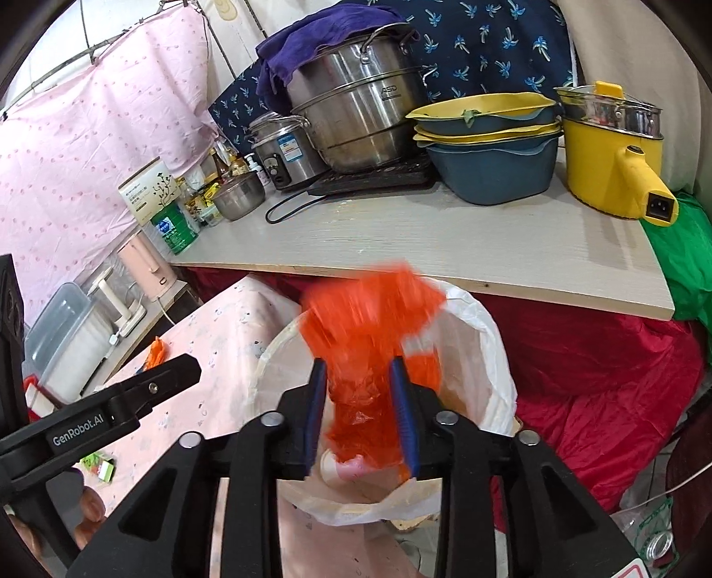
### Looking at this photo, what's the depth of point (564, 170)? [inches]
It's about 13.8 inches away.

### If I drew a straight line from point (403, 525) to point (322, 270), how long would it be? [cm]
Roughly 40.5 centimeters in a straight line.

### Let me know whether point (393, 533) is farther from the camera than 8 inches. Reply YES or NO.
YES

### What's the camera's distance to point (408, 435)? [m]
Around 0.078 meters.

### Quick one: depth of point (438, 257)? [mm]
It's roughly 300 millimeters from the lens.

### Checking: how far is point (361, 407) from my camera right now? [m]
It's about 0.134 meters away.

